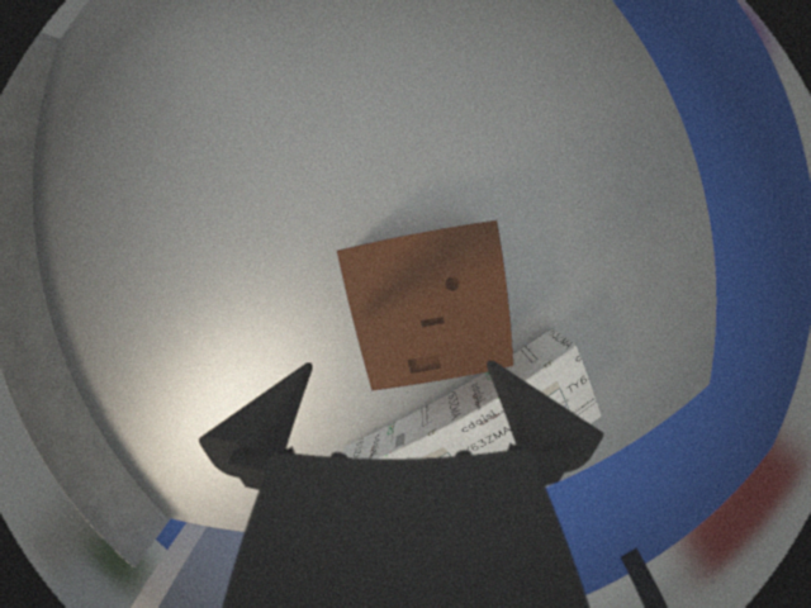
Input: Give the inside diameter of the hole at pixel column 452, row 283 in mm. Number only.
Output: 8
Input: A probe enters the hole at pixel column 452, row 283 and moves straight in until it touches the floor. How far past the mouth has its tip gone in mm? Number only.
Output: 4
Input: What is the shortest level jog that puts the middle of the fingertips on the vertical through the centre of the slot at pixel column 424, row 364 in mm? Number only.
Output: 16
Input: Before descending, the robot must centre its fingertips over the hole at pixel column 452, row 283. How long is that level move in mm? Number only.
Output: 48
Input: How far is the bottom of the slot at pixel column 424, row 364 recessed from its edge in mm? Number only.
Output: 3
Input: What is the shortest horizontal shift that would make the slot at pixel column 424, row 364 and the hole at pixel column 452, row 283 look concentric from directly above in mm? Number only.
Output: 50
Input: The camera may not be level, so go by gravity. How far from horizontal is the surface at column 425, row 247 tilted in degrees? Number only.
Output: 0
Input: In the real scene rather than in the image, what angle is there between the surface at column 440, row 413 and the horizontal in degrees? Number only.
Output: 90
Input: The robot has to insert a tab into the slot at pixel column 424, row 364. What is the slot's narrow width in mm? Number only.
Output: 9
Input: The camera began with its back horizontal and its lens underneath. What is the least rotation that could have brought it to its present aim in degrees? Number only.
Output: 14
